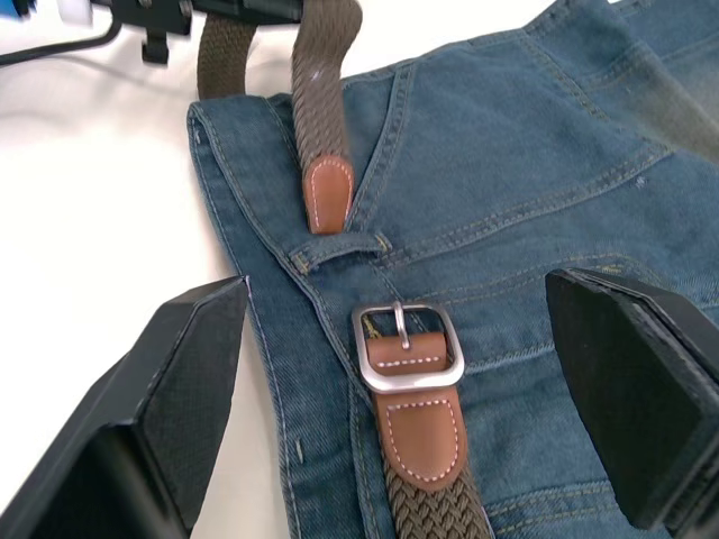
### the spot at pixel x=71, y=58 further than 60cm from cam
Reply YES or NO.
NO

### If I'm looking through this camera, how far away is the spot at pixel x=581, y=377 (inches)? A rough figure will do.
~3in

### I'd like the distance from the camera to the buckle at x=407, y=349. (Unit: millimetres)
~167mm

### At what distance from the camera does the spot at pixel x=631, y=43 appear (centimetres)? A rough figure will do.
~33cm

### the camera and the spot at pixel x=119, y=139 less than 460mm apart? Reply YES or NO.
YES

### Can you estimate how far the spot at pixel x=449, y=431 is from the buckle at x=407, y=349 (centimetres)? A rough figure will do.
~3cm

